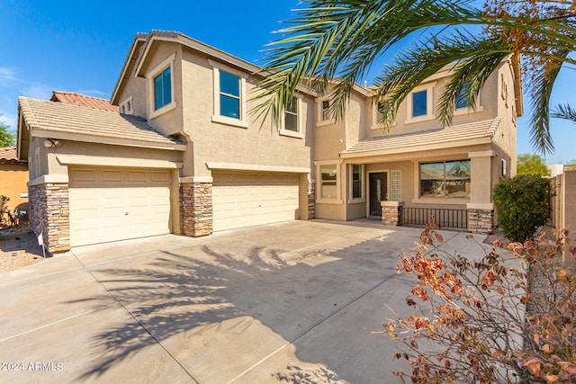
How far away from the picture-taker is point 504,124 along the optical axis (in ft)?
38.0

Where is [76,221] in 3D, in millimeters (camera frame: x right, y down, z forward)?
(-6355, 894, 8141)

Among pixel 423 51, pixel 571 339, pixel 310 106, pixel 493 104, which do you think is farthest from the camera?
pixel 310 106

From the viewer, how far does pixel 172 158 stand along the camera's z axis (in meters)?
9.78

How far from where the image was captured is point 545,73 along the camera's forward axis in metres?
5.60

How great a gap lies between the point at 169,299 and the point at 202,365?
1.92m

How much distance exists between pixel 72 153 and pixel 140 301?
19.3 feet

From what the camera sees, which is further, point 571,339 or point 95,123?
point 95,123

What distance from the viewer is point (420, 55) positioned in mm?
5121

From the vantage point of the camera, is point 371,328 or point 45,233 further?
point 45,233

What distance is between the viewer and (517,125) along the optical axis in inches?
639

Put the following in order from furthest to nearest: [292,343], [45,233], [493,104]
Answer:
[493,104] > [45,233] > [292,343]

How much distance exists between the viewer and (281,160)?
486 inches

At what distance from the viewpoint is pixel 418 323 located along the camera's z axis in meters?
2.05

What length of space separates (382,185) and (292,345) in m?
12.0

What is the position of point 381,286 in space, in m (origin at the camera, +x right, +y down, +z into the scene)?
(1.71, 1.74, 4.97)

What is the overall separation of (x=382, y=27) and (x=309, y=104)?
35.2 ft

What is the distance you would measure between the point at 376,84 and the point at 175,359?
6659mm

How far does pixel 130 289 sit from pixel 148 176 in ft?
18.1

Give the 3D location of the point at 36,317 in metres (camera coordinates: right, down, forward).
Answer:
(-3.78, 1.88, 4.07)

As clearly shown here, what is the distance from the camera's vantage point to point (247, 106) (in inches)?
425

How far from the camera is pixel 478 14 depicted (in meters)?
3.53

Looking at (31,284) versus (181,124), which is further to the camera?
(181,124)
